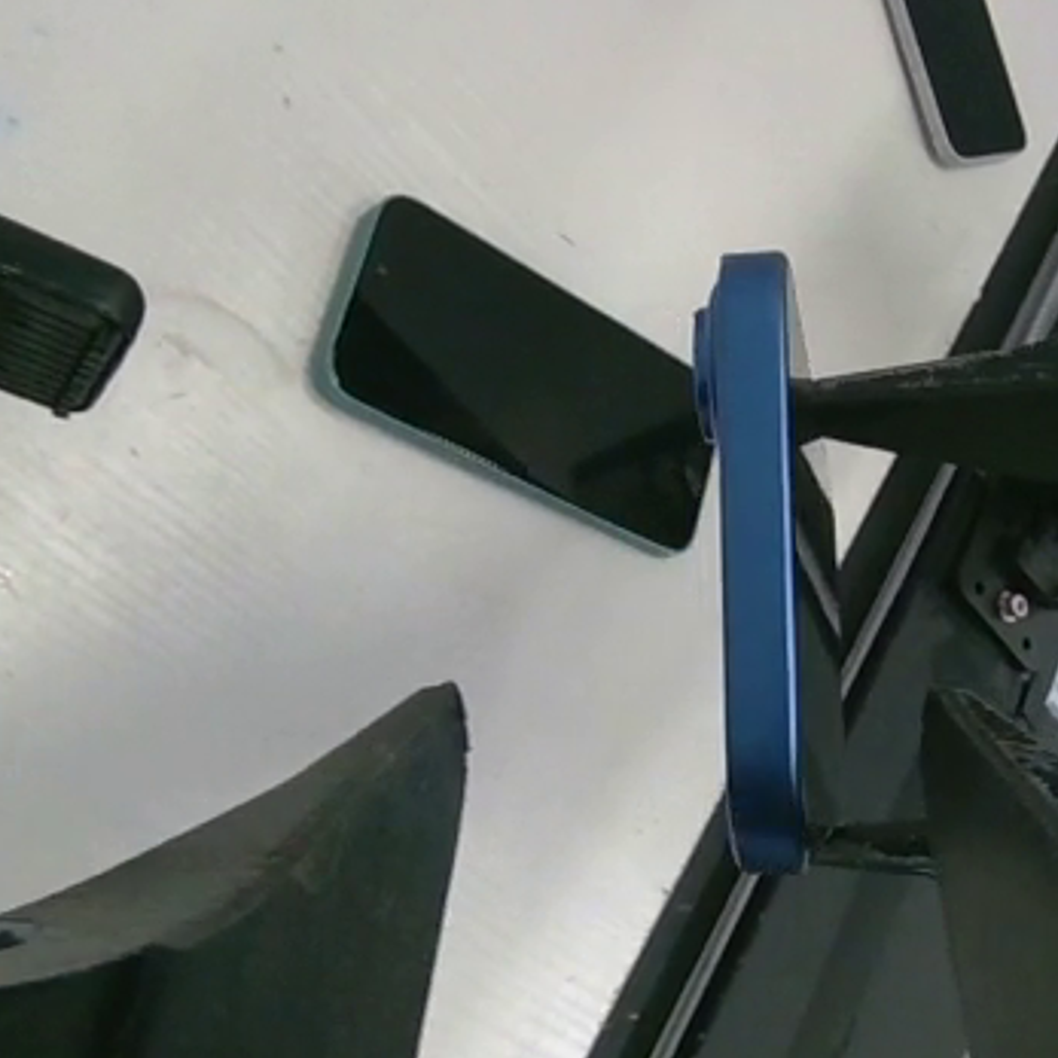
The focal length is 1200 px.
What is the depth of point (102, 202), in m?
0.319
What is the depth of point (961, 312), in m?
0.558
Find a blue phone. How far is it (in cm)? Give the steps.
Location: (775, 519)
Edges: (748, 254), (794, 871)
Size in the image = √((794 − 748)² + (871 − 254)²) = 619 px
Actual size ≈ 6.8 cm
Distance from the camera = focal length × actual size ÷ size in the image = 1200 × 6.8 ÷ 619 = 13.2 cm
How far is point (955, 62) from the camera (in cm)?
56.3
